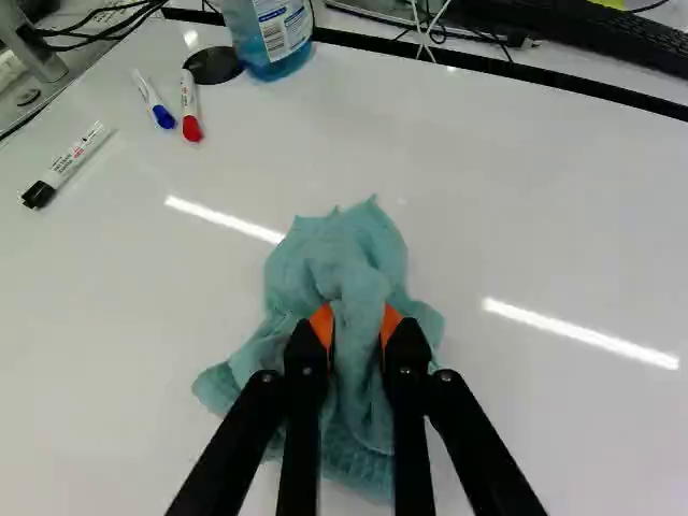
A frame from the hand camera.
closer one? the spot at column 213, row 245 / the green towel at column 342, row 256

the green towel at column 342, row 256

What's the distance from my viewpoint to the blue spray bottle at column 278, row 34?

30 cm

What's the distance from my viewpoint to the red pen at column 190, row 110?

30 cm

